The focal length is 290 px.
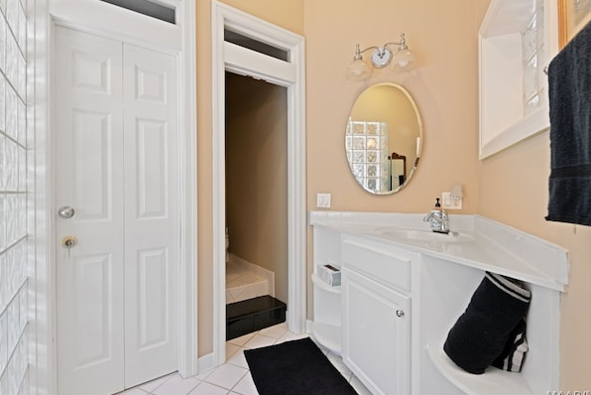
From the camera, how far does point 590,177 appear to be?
653mm

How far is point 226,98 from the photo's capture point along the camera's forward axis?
353 cm

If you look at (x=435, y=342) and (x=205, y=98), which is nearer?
(x=435, y=342)

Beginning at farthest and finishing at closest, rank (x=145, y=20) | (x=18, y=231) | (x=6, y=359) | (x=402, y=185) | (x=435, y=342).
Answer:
(x=402, y=185), (x=145, y=20), (x=435, y=342), (x=18, y=231), (x=6, y=359)

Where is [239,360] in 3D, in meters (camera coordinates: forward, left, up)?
(1.98, 0.38, -1.09)

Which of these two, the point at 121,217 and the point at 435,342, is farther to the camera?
the point at 121,217

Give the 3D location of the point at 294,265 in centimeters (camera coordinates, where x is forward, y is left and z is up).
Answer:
(231, 1, -53)

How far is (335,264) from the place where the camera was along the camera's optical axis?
7.47ft

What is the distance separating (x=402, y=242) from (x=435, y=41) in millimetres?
1487

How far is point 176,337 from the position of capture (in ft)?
5.98

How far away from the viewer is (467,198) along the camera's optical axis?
2008 mm

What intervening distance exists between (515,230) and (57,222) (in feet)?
6.97

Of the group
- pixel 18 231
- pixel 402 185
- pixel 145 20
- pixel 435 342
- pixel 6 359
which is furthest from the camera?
pixel 402 185

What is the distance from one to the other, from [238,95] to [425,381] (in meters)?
3.02

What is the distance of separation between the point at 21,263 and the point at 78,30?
115cm

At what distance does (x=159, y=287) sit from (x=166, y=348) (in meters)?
0.38

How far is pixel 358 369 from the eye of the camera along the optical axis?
5.55 feet

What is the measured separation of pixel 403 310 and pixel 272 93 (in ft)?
6.88

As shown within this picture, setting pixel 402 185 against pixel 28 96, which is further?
pixel 402 185

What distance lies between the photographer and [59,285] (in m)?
1.46

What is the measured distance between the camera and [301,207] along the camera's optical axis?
2.28 meters

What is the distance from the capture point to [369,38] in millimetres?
2146

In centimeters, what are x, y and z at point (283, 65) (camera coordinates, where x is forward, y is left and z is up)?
(218, 9, 99)
